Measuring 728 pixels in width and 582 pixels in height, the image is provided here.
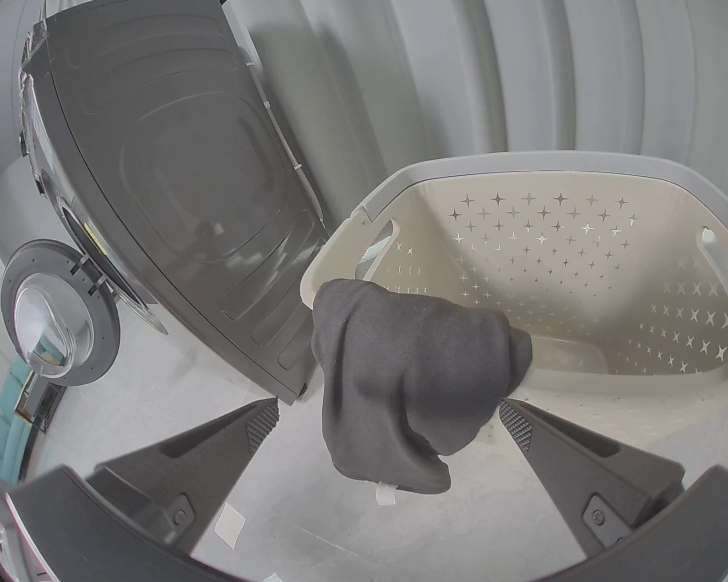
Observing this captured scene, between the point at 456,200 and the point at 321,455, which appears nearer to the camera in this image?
the point at 456,200

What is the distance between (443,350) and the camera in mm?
105

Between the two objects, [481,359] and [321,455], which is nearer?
[481,359]

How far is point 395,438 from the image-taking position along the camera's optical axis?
126mm

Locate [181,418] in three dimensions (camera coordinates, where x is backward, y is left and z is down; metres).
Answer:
(-0.592, 0.573, 0.399)

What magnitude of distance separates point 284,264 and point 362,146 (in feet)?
1.267

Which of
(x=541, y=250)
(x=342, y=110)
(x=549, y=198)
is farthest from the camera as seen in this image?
(x=342, y=110)

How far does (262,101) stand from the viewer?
389mm

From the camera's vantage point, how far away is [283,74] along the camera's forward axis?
1.488 ft

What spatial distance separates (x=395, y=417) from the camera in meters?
0.118

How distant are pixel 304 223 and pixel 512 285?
44.5 centimetres

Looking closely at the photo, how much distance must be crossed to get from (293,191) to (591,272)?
22.52 inches

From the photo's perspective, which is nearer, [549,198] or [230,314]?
[549,198]

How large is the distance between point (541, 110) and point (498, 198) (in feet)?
1.164

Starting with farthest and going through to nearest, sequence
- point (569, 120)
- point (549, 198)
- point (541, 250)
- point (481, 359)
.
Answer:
point (569, 120) → point (541, 250) → point (549, 198) → point (481, 359)

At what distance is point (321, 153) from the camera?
59.4cm

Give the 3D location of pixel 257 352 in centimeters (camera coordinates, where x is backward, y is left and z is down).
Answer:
(-41.1, 19.5, 11.3)

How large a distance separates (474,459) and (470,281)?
0.977 feet

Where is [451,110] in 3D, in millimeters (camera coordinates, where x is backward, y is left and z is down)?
(-445, -199, -424)

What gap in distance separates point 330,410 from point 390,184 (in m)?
0.253

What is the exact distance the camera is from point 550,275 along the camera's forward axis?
0.978 ft

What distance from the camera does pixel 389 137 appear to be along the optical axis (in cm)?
52.2

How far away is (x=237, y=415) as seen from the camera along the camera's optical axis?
76 mm
